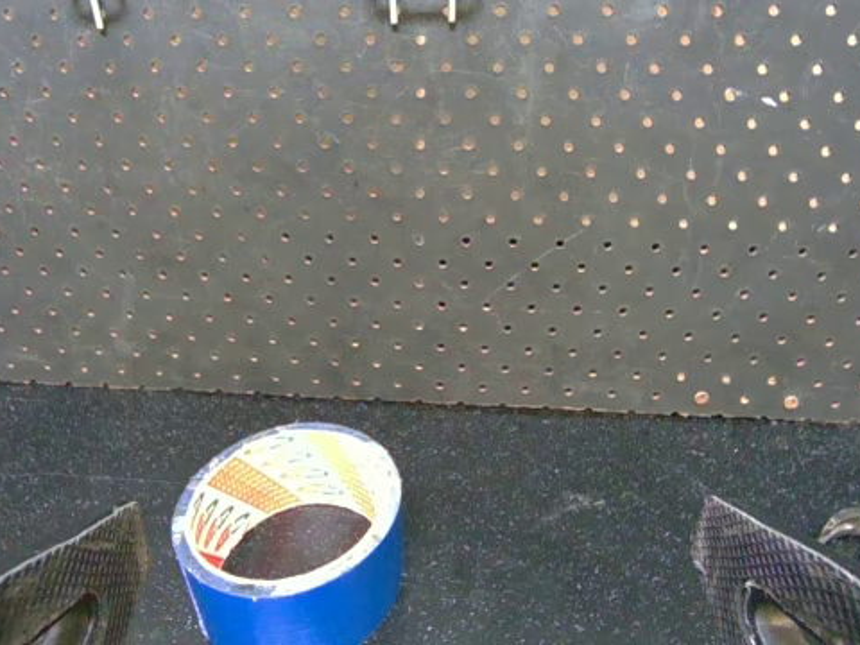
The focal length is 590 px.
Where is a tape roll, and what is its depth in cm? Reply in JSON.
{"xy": [287, 513], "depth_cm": 29.2}
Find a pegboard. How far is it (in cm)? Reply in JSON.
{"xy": [558, 205], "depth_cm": 31.1}
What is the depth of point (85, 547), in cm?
8.0
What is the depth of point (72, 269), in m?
0.355
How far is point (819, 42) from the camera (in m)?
0.273
